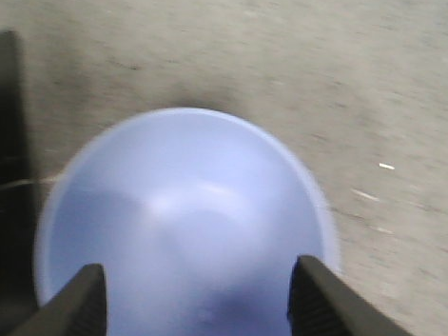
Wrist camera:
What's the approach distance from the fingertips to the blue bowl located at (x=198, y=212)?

around 17.8 centimetres

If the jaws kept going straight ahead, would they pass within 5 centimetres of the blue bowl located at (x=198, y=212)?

no

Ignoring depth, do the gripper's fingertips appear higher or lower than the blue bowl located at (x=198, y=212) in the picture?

lower

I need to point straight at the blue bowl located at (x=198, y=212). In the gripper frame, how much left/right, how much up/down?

right by 0.1 centimetres; down by 6.5 centimetres

